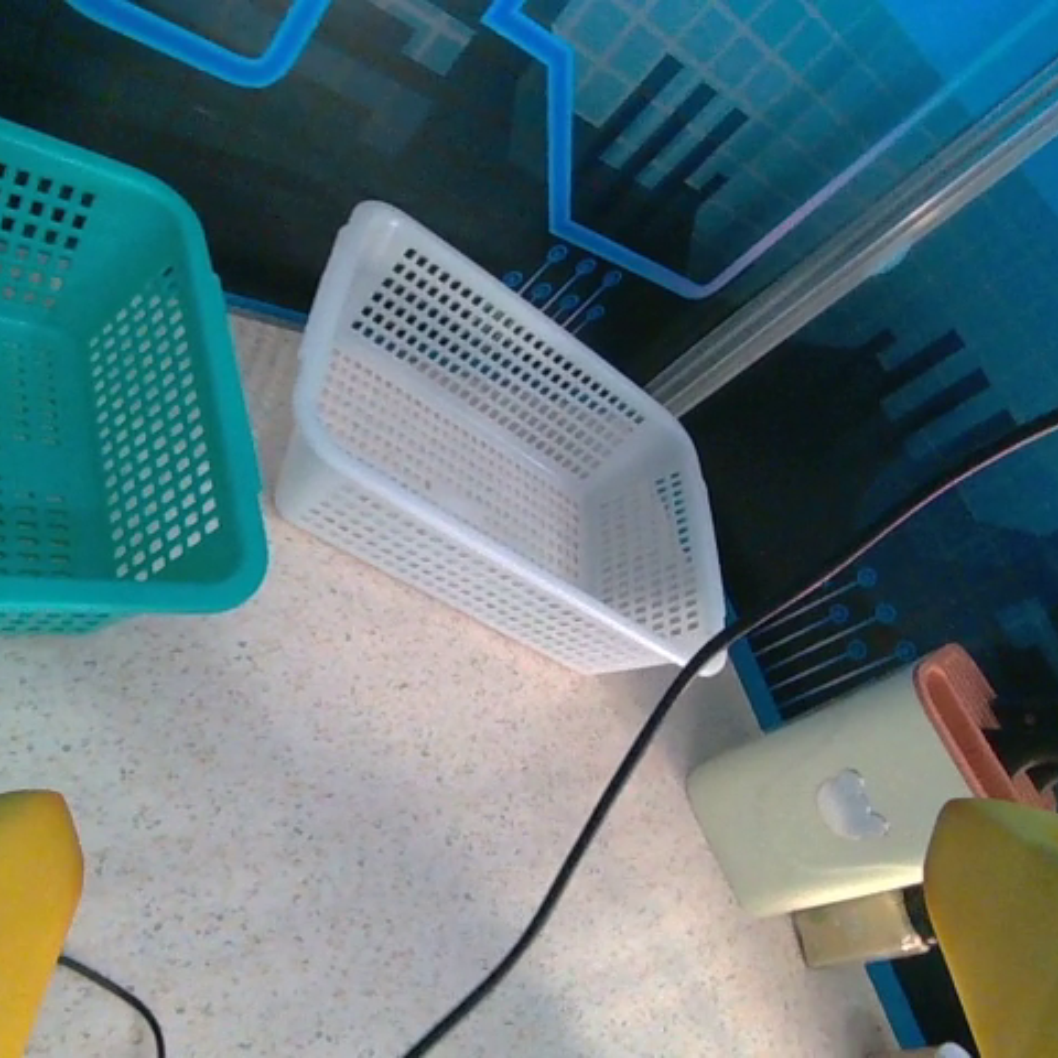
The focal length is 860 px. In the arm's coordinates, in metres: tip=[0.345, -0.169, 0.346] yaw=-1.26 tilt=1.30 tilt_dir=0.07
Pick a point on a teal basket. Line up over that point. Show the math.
Teal basket: pixel (18, 452)
Spot straight below the gripper: left of the picture
Gap right in the picture ≈ -0.057 m (as if seen from straight overhead; perspective puts the point's pixel right of the landing spot)
Gap up in the picture ≈ 0.286 m
Picture right, in the arm's axes = (cos(yaw), sin(yaw)) = (cos(-1.26), sin(-1.26)) = (0.306, -0.952)
Picture up, in the arm's axes = (-sin(yaw), cos(yaw)) = (0.952, 0.306)
Move = gap right × picture right + gap up × picture up = -0.057 × (0.306, -0.952) + 0.286 × (0.952, 0.306) = (0.255, 0.142) m
Target = tip + move = (0.345, -0.169) + (0.255, 0.142) = (0.600, -0.027) m
Length of the move = √(0.255² + 0.142²) = 0.292 m
Lined up before the move (within 0.02 m)? 0.292 ≥ 0.02, so no
